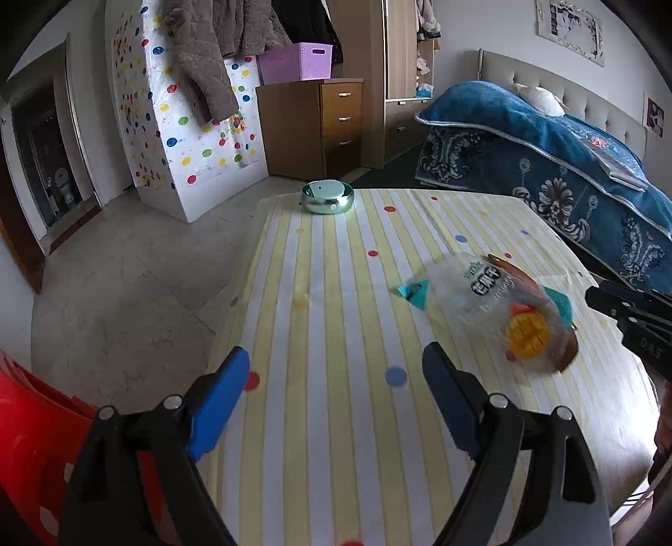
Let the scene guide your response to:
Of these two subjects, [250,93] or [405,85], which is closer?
[250,93]

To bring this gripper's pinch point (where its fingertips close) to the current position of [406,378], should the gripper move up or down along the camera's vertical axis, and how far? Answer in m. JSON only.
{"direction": "down", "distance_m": 0.028}

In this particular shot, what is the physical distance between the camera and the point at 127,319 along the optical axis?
29.11 inches

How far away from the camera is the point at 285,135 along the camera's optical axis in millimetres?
1239

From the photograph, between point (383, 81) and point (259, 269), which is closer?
point (259, 269)

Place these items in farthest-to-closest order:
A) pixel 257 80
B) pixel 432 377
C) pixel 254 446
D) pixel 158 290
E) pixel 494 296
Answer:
1. pixel 257 80
2. pixel 158 290
3. pixel 494 296
4. pixel 254 446
5. pixel 432 377

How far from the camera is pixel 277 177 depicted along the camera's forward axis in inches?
58.40

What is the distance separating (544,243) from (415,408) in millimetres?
299

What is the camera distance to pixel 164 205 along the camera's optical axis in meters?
1.214

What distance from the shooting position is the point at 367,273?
0.233 meters

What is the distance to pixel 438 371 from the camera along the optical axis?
0.299ft

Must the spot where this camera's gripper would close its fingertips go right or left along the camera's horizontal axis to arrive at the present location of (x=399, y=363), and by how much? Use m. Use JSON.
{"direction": "right", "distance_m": 0.044}

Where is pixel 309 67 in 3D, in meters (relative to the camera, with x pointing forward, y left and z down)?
(0.955, 0.128, -1.082)

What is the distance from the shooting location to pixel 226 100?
0.850m

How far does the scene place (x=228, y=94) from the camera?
840 mm

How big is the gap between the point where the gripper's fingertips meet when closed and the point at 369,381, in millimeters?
47

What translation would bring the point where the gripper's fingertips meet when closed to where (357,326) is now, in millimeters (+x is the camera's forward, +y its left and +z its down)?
(61, -17, -3)

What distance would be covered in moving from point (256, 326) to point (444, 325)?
14.7 cm

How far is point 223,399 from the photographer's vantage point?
0.264ft

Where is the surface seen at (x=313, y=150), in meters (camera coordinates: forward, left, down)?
(1.223, 0.112, -0.695)

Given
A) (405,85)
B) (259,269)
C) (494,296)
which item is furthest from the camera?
(405,85)

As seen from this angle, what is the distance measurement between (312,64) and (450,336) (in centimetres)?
139.7

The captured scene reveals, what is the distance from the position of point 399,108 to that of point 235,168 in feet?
3.561

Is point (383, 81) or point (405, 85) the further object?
point (405, 85)

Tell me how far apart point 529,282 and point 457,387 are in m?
0.190

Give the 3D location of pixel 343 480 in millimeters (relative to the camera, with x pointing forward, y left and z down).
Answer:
(113, -4, 109)

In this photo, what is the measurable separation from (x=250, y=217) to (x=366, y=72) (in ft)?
3.440
